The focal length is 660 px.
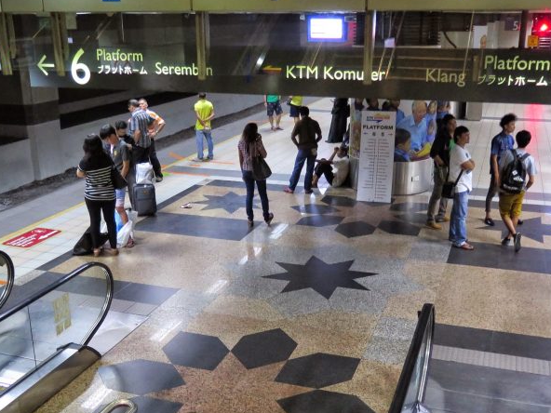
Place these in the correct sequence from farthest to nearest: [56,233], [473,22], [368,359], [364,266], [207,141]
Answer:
1. [207,141]
2. [56,233]
3. [364,266]
4. [368,359]
5. [473,22]

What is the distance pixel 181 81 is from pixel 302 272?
3.40 metres

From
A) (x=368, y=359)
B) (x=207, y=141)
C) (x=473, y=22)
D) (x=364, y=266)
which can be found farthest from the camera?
(x=207, y=141)

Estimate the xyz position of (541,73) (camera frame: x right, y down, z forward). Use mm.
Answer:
(2020, -1012, 5089)

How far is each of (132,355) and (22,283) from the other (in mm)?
2559

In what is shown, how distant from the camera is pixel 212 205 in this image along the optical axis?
11575 mm

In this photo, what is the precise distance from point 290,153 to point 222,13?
32.8 ft

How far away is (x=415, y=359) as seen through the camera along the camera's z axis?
4.65 meters

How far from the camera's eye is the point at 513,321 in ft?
23.2

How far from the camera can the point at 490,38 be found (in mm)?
5148

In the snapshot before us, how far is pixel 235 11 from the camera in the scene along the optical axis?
18.1 ft

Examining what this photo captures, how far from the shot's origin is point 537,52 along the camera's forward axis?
509 centimetres

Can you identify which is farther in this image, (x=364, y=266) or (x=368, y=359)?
(x=364, y=266)

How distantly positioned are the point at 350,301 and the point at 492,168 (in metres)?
3.16

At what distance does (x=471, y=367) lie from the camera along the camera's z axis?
20.2 ft

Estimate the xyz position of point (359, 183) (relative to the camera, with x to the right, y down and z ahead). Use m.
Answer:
(1.46, -0.39, 11.50)

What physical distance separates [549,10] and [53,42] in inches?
170

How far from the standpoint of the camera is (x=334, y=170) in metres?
12.6

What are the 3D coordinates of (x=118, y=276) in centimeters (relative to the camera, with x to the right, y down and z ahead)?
(-201, 91, 848)

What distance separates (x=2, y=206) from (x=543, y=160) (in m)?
11.3

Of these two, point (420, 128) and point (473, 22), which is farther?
point (420, 128)

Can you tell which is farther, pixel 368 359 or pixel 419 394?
pixel 368 359

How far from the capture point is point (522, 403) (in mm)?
5545
